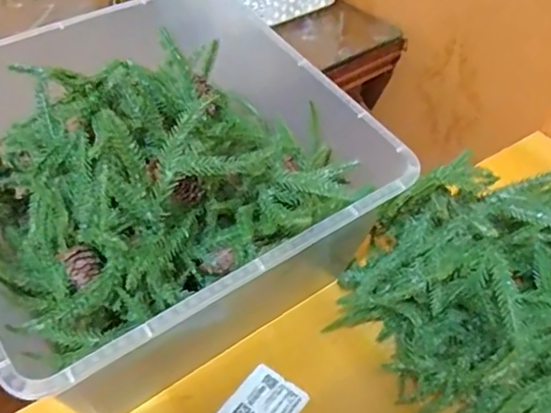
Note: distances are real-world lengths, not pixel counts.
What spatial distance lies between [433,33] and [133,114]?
0.571 m

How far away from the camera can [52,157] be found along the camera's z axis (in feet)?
1.322

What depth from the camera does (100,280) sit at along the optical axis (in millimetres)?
375

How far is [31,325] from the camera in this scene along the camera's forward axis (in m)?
0.354

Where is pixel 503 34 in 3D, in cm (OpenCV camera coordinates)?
(30.9, -23.3, 77.1)

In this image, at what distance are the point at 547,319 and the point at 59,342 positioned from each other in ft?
1.061

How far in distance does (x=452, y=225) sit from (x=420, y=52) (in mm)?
537

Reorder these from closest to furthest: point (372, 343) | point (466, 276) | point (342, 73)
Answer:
1. point (466, 276)
2. point (372, 343)
3. point (342, 73)

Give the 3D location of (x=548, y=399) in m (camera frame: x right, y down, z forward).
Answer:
(0.168, 0.119, 0.354)

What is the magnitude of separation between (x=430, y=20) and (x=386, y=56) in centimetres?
10.6

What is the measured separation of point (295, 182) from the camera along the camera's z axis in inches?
16.45

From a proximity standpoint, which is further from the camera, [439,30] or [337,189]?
[439,30]

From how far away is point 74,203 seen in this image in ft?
1.310

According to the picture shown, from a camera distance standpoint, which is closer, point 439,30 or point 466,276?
point 466,276

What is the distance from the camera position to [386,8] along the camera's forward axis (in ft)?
2.812

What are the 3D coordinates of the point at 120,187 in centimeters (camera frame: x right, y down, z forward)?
(-9.5, -1.2, 36.4)

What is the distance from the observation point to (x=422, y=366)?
40.6cm

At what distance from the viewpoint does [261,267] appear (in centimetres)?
35.8

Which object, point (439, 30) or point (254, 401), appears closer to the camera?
point (254, 401)

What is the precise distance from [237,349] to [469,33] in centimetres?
57.9

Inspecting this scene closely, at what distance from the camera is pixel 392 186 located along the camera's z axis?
40.3cm

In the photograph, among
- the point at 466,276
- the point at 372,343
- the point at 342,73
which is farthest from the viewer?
the point at 342,73

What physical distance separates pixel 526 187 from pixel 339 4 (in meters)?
0.517
